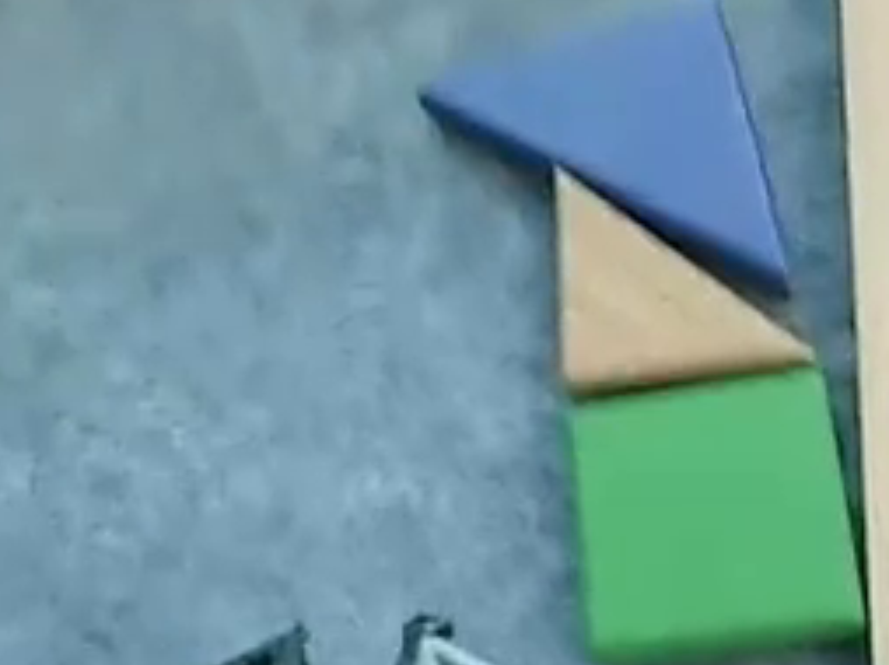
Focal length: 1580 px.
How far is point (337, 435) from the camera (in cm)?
23.5
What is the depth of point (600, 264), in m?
0.220
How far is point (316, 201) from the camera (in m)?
0.249
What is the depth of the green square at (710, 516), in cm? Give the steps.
True size: about 3.6 cm
Opposite edges: (692, 387), (730, 654)
Size in pixels = sqrt((730 - 692)^2 + (654 - 387)^2) = 270 px
Distance = focal length * true size / size in pixels = 1580 * 3.6 / 270 = 21.1 cm
